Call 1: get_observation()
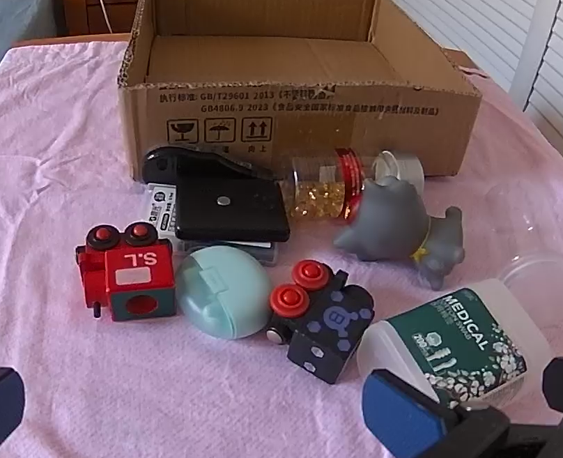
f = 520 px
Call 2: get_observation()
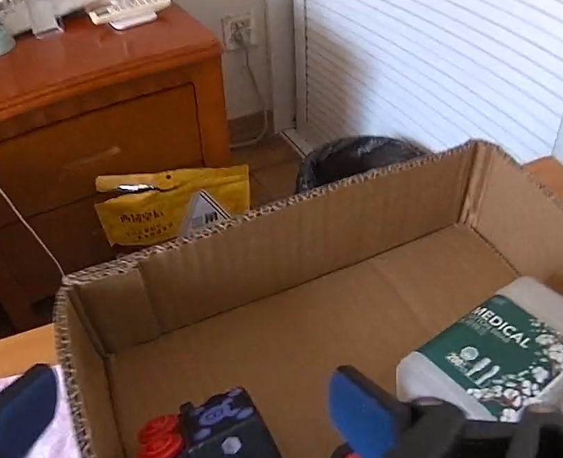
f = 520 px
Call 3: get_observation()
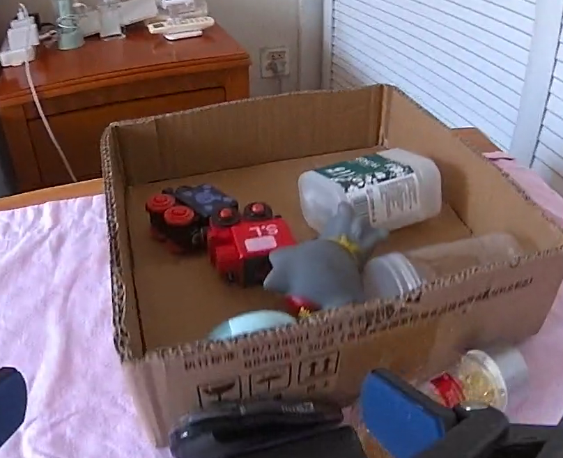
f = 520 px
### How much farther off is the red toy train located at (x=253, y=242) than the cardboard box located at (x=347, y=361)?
6.7cm

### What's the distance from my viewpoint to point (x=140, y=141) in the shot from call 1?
32.8cm

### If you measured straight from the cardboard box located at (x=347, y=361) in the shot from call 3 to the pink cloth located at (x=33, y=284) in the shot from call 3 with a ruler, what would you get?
23.1cm

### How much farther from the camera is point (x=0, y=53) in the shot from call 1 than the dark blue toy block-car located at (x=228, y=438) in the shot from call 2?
49.8cm

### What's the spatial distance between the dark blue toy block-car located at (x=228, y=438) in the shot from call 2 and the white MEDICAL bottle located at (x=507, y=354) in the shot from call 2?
12.0cm

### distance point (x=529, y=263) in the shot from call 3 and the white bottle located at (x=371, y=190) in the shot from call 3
11.5cm

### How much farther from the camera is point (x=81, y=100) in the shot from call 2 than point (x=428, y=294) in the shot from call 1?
36.8cm

